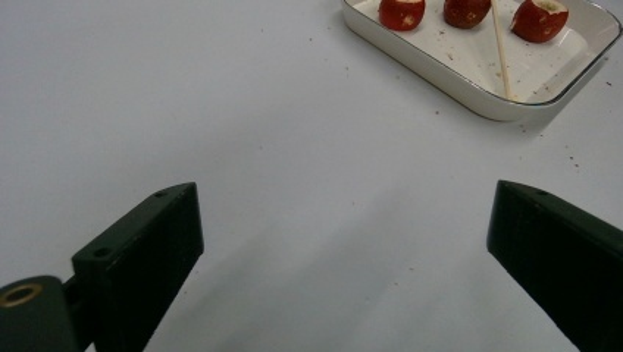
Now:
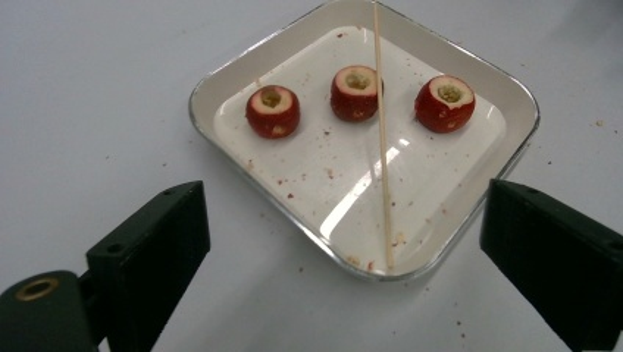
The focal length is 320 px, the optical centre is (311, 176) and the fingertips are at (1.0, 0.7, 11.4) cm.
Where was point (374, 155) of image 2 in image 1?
[483, 49]
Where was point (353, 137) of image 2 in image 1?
[464, 37]
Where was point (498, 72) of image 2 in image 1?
[582, 0]
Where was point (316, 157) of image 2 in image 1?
[437, 46]
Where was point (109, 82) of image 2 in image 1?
out of view
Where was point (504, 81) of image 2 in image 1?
[587, 7]
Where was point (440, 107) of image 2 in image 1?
[540, 13]
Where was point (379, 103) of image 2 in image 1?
[491, 7]
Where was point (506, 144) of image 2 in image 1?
[590, 53]
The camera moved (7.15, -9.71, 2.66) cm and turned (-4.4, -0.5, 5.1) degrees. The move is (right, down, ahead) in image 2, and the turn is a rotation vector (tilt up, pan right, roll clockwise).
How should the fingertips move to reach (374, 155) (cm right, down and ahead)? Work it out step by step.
Match in image 1: (483, 49)
Lens distortion: small
Without the rotation = (483, 49) rotated by (4.4, 0.5, -5.1) degrees = (479, 3)
Disparity in y = 3 - 155 = -152 px
Pixels from centre = 3 - 176 = -173 px
Depth = (focal length * move down - pixels from centre * move ahead) / disparity = (320 * (-9.71) - (-173) * 2.66) / (-152) = (-3107.2 - (-460.18)) / (-152) = -2647.02 / (-152) = 17.4 cm
Right of the camera = (x - centre x) * depth / focal length = (374 - 311) * 17.4 / 320 = 3.4 cm
Down from the camera = (y - centre y) * depth / focal length = (155 - 176) * 17.4 / 320 = -1.1 cm
From the fingertips = (right, down, depth) - fingertips = (3.4, -1.1, 17.4) - (1.0, 0.7, 11.4) = (2.4, -1.8, 6.0) cm
Between the fingers? no
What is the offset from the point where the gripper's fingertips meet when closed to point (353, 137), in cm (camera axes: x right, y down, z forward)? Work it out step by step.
Match in image 1: (464, 37)
Lens distortion: small
Without the rotation = (464, 37) rotated by (4.4, 0.5, -5.1) degrees = (459, -8)
Disparity in y = -8 - 137 = -145 px
Pixels from centre = -8 - 176 = -184 px
Depth = (focal length * move down - pixels from centre * move ahead) / disparity = (320 * (-9.71) - (-184) * 2.66) / (-145) = (-3107.2 - (-489.44)) / (-145) = -2617.76 / (-145) = 18.1 cm
Right of the camera = (x - centre x) * depth / focal length = (353 - 311) * 18.1 / 320 = 2.4 cm
Down from the camera = (y - centre y) * depth / focal length = (137 - 176) * 18.1 / 320 = -2.2 cm
From the fingertips = (right, down, depth) - fingertips = (2.4, -2.2, 18.1) - (1.0, 0.7, 11.4) = (1.4, -2.9, 6.7) cm
Between the fingers? no
